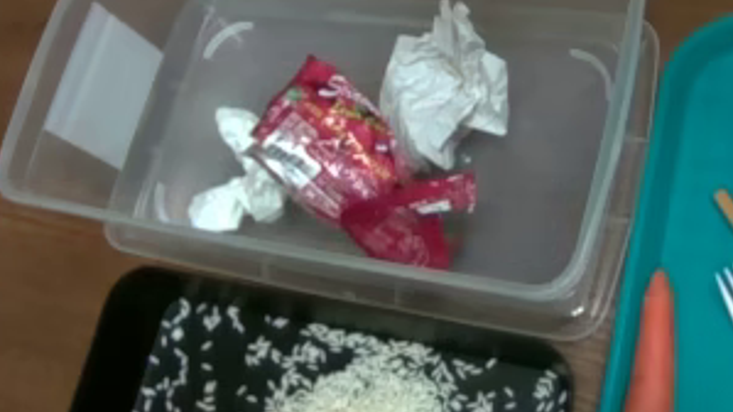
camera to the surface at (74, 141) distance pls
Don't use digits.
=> forty-seven centimetres
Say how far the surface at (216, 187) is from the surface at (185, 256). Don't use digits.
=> five centimetres
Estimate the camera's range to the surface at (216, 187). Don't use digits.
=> fifty centimetres
